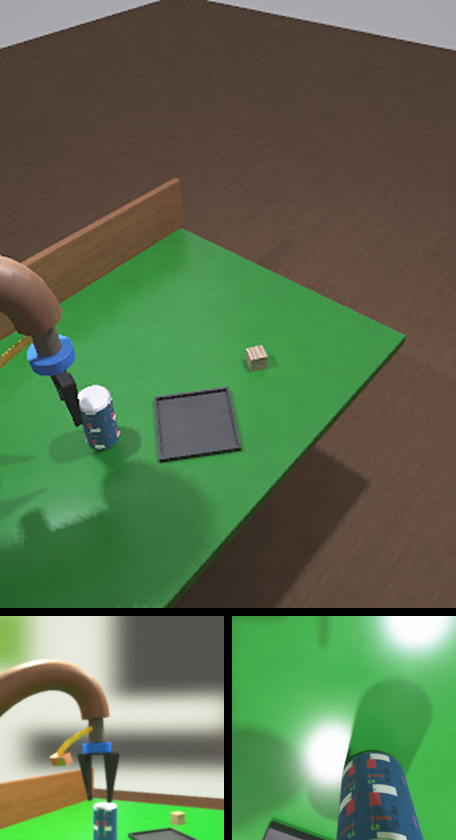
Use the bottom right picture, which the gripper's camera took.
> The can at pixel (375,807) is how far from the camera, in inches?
Approximately 7.6 inches.
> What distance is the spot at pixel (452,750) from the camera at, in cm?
Somewhere near 27.0 centimetres.
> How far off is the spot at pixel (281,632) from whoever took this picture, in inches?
9.1 inches from the camera.
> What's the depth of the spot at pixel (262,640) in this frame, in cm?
Roughly 23.5 centimetres from the viewpoint.
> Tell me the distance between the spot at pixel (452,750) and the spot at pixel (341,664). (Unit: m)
Straight line: 0.140 metres.
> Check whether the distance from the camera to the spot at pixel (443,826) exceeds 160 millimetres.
Yes
